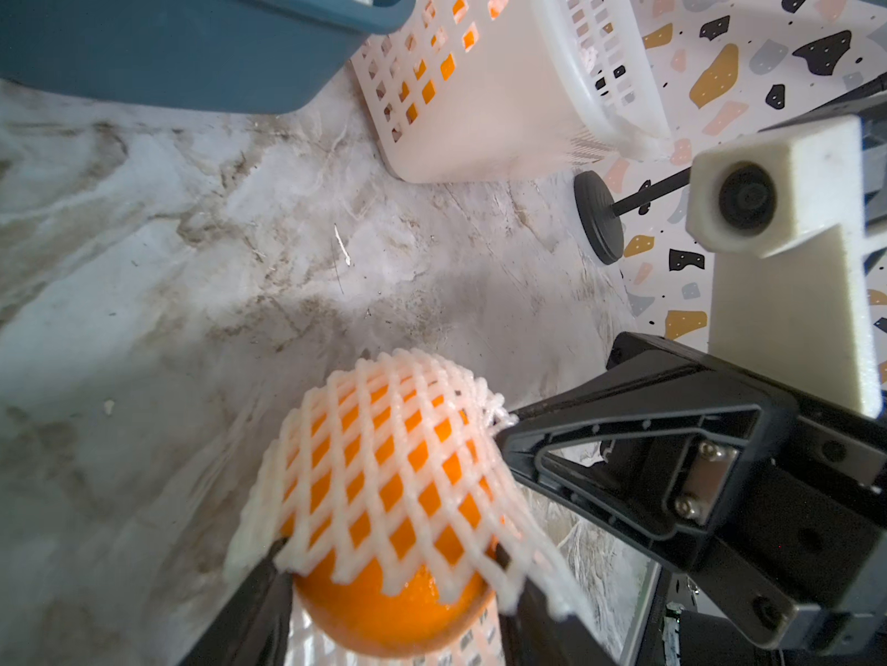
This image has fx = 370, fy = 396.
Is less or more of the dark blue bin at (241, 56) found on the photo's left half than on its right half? more
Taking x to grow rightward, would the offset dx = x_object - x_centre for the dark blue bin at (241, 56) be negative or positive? negative
